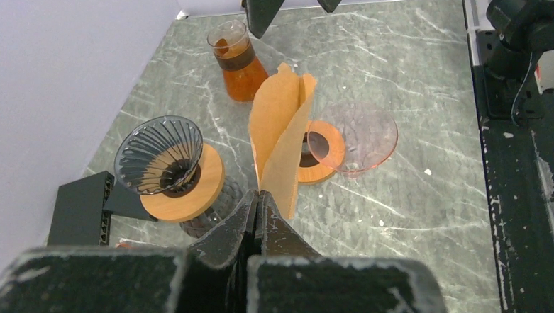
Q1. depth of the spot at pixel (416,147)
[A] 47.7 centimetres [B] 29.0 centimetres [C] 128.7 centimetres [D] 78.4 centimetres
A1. A

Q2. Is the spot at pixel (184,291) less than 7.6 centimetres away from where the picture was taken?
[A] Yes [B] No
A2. A

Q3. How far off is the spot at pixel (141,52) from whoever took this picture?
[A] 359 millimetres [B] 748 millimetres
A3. B

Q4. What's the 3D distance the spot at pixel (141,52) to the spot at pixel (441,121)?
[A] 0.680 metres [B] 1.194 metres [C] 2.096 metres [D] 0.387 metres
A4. A

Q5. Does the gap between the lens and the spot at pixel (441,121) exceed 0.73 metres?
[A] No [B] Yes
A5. A

